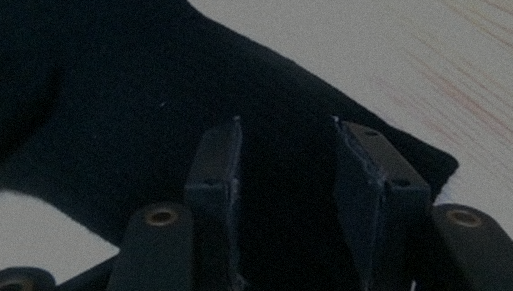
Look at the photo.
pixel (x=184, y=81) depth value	0.100 metres
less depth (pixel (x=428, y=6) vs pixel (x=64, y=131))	Pixel (x=64, y=131)
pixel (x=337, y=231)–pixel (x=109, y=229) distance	0.052 metres
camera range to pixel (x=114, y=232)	0.089 metres
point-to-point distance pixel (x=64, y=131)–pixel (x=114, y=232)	0.029 metres
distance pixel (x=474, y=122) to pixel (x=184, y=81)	0.090 metres
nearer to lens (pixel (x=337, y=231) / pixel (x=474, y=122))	Pixel (x=337, y=231)
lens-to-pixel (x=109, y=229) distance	0.089 metres
